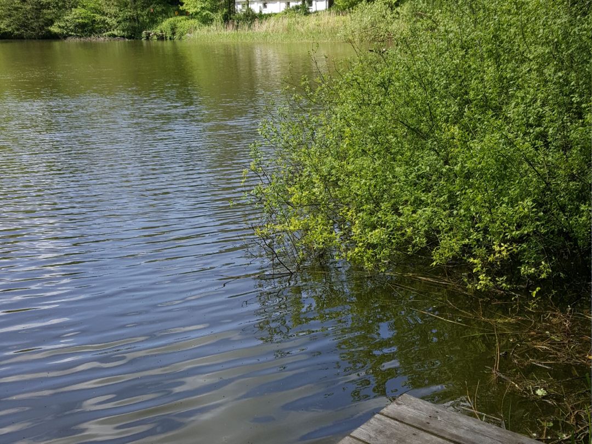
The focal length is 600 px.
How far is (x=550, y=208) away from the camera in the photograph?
650 cm

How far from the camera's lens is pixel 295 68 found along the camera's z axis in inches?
1262

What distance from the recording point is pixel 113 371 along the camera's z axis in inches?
226

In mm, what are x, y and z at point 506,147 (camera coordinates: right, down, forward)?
(2169, -772, 6203)

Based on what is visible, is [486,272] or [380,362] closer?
[380,362]

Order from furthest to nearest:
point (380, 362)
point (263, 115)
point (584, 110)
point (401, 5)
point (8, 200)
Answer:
point (263, 115), point (401, 5), point (8, 200), point (584, 110), point (380, 362)

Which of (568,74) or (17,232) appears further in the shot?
(17,232)

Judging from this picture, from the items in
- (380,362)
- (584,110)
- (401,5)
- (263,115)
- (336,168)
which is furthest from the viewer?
(263,115)

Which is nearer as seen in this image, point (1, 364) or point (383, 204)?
point (1, 364)

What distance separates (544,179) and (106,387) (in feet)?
15.9

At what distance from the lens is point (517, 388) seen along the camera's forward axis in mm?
5121

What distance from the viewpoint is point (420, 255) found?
7.75m

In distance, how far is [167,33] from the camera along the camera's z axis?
6900 cm

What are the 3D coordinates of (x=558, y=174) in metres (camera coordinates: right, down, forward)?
(2.73, -0.50, 6.25)

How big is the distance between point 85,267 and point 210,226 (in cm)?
234

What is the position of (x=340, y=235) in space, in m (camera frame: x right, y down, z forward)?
(0.65, 0.20, 8.81)

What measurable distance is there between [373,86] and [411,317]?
4.21 metres

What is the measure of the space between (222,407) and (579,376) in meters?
3.12

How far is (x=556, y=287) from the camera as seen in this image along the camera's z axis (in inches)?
273

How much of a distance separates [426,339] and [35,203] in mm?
8592

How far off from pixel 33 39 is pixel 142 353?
245 ft

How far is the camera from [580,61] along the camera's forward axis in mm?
7109

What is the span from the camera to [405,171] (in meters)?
7.43
